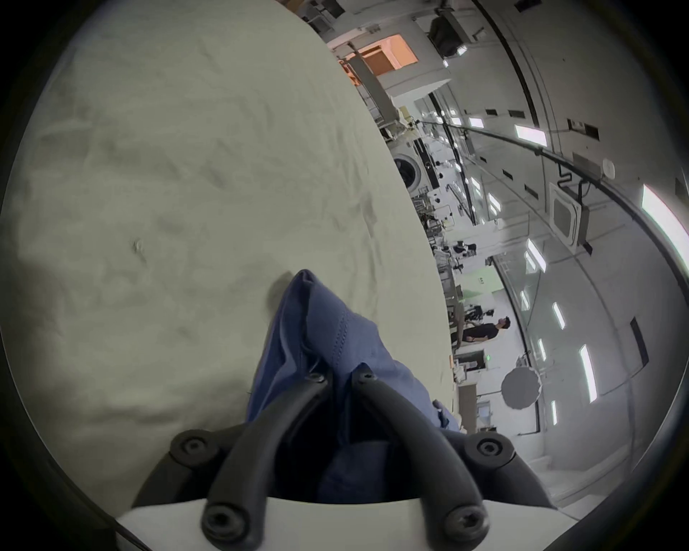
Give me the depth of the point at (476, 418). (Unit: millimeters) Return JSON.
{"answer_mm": 2384}
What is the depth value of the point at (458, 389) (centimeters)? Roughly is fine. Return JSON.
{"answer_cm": 290}
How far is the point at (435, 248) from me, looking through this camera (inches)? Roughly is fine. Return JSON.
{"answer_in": 203}
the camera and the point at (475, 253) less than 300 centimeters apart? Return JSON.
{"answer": false}
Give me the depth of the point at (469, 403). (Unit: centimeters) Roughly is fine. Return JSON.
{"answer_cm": 263}
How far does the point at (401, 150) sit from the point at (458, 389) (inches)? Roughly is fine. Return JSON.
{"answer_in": 149}
